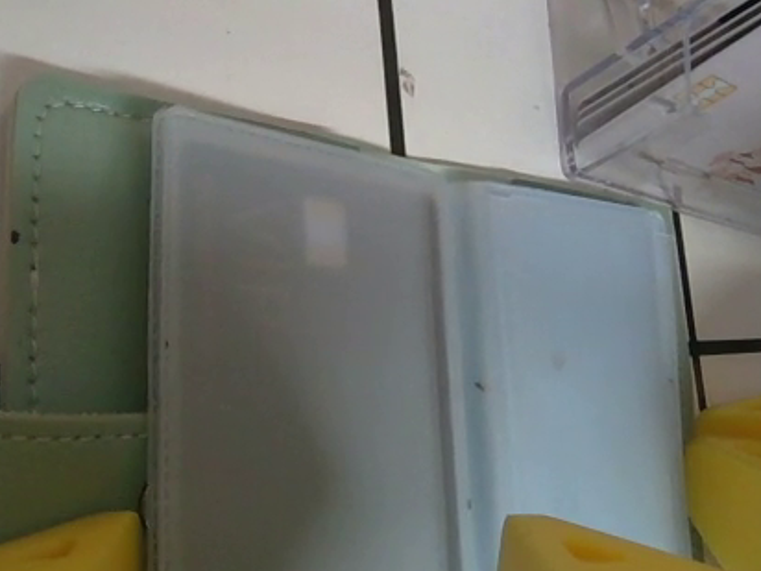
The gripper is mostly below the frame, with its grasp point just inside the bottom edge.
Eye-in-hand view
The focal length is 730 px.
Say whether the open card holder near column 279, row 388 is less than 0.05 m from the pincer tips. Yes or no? Yes
